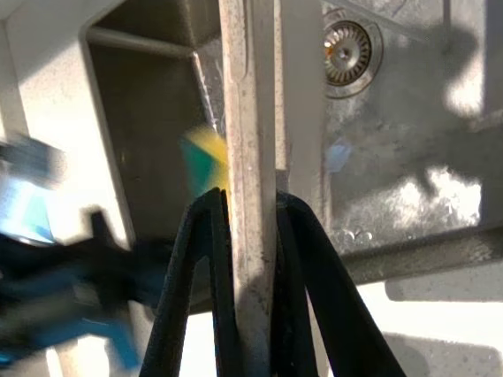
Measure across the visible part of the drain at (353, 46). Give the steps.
Actual size ≈ 9.5 cm
Edge pixels: (353, 19), (353, 94)
Size in pixels = 94 - 19 = 75 px
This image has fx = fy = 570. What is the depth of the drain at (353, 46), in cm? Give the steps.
Distance = focal length · actual size / size in pixels = 570 · 9.5 / 75 = 72.2 cm
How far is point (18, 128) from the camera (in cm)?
85.2
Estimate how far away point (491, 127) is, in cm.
61.5
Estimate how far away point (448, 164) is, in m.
0.65
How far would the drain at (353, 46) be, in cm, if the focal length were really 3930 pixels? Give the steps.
Distance = focal length · actual size / size in pixels = 3930 · 9.5 / 75 = 497.8 cm
